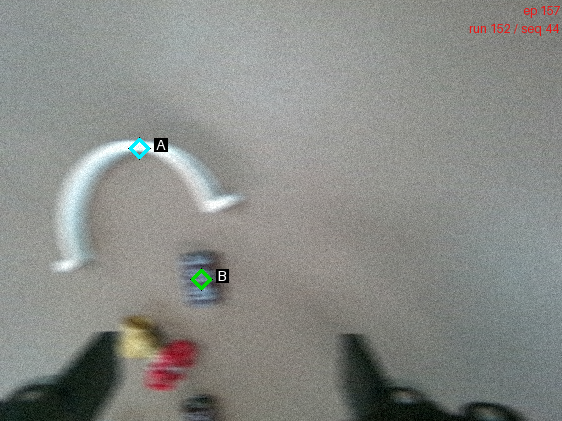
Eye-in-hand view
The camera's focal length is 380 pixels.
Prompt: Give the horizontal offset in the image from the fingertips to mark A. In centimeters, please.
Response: 9.3 to the left

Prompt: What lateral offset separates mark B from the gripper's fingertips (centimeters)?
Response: 3.7 to the left

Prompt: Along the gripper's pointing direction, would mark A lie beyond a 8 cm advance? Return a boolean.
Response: true

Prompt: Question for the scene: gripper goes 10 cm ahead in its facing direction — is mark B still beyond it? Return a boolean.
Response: true

